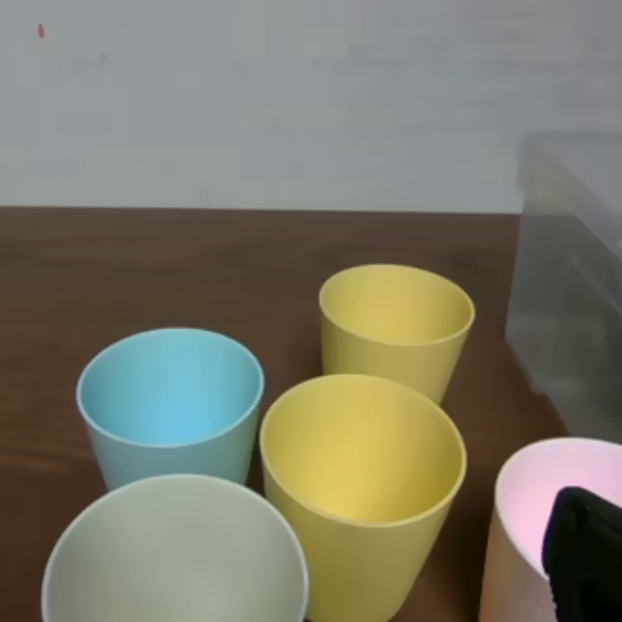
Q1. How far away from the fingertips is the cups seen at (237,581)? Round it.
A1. It measures 6 inches.

